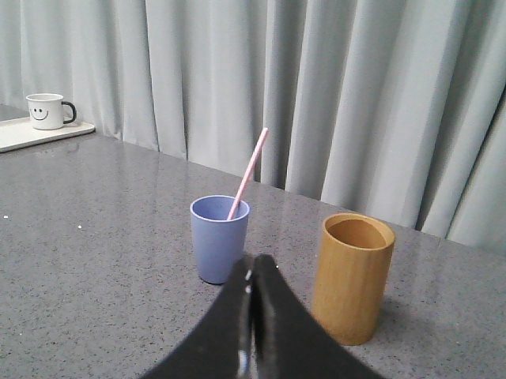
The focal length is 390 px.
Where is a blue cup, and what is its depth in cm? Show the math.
Position in the image: (218, 238)
Edges: (220, 195), (220, 283)
Size in the image = 283 - 195 = 88 px
True size ~ 12.1 cm
Distance from the camera = focal length * true size / size in the image = 390 * 12.1 / 88 = 53.6 cm
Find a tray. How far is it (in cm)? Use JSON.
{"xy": [18, 134], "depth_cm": 105.9}
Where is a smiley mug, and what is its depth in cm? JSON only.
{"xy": [44, 106], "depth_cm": 108.7}
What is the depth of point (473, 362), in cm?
43.8
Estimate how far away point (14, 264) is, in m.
0.541
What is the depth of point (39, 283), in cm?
51.0
